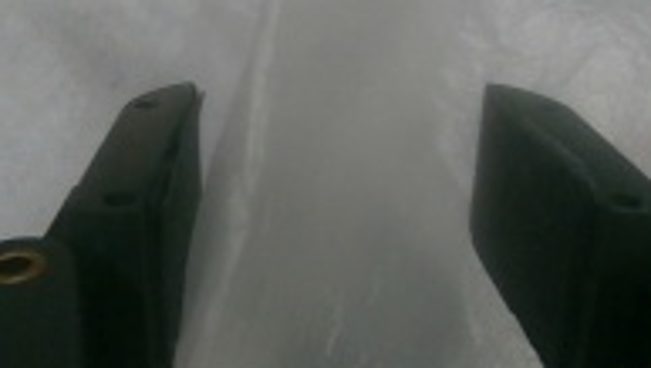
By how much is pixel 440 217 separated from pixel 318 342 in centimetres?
2.4

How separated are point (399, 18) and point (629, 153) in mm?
44

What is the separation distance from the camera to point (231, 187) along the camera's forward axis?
0.11m

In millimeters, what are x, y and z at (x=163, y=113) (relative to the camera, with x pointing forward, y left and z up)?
(96, 21, 9)

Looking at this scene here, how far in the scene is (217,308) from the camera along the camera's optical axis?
0.324ft

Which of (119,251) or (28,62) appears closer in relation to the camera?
(119,251)

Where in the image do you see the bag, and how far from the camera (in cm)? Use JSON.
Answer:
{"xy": [362, 55], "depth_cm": 12.2}

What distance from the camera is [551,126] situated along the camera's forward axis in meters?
0.09

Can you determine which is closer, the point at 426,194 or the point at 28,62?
the point at 426,194

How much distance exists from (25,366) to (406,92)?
7.6cm

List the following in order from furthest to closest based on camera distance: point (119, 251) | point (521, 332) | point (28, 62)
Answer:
point (28, 62), point (521, 332), point (119, 251)

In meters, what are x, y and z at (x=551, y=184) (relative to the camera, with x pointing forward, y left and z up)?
(0.082, -0.024, 0.000)

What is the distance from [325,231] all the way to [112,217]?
3.7 cm

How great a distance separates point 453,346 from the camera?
3.80 inches

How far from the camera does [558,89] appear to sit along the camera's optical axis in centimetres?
11.6

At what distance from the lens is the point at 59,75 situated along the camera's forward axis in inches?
5.30

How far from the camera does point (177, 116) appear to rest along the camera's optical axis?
9.4cm

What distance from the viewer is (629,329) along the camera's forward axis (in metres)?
0.07
